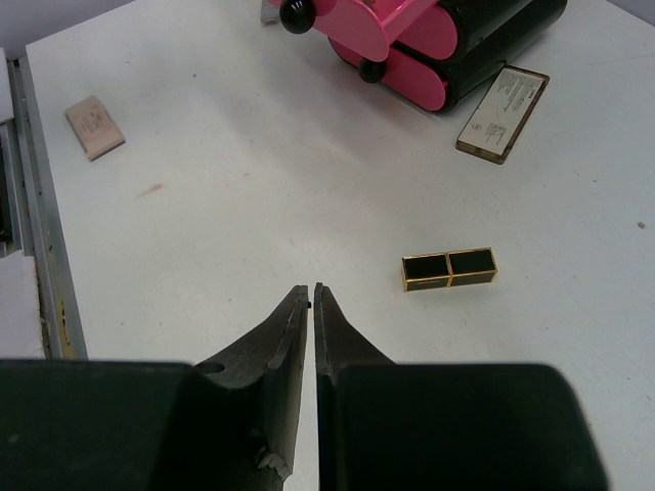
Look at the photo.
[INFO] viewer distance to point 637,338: 11.9 inches
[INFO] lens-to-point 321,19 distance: 13.1 inches
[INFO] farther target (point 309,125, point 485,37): point 309,125
